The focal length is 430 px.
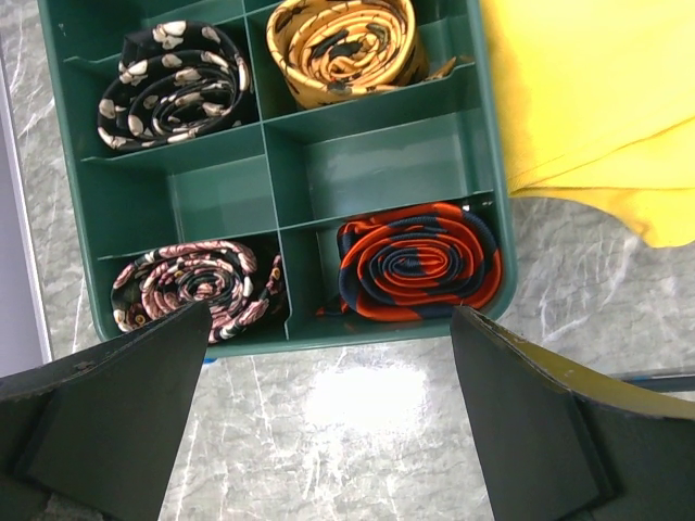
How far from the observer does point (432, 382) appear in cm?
28.9

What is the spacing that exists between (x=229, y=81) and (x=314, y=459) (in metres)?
0.267

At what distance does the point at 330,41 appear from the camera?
24.2cm

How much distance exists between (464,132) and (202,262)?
0.184 metres

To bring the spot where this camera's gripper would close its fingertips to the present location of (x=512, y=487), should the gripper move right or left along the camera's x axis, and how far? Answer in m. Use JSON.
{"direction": "right", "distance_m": 0.043}

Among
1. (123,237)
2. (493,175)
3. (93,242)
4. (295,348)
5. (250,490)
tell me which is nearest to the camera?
(493,175)

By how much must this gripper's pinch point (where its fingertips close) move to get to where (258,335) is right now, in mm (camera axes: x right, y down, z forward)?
(-42, 22, 83)

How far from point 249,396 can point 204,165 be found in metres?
0.176

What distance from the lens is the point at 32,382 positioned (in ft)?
0.255

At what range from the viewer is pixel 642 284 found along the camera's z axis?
255mm

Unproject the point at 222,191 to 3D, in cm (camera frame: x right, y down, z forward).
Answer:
(-9.2, -5.3, 31.3)

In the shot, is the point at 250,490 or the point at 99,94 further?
the point at 250,490

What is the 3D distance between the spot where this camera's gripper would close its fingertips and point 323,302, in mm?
137

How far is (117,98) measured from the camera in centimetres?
26.3

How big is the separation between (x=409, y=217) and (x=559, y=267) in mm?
113

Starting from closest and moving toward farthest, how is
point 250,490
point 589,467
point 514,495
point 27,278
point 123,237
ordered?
point 589,467, point 514,495, point 123,237, point 250,490, point 27,278

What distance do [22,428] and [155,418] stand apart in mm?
46

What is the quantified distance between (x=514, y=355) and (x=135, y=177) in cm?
27.6

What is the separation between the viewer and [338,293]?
0.293m

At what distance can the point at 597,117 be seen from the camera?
0.216 m

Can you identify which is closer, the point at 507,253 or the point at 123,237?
the point at 507,253

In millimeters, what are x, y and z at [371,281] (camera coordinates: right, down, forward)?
(15, 10, 243)

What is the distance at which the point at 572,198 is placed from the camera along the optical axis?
0.253 metres

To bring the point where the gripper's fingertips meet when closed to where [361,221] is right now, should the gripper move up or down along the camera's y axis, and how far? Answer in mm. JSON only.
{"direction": "up", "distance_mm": 42}

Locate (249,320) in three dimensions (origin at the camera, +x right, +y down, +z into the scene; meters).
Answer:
(-0.052, 0.031, 0.226)

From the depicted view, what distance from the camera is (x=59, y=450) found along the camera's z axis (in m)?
0.073
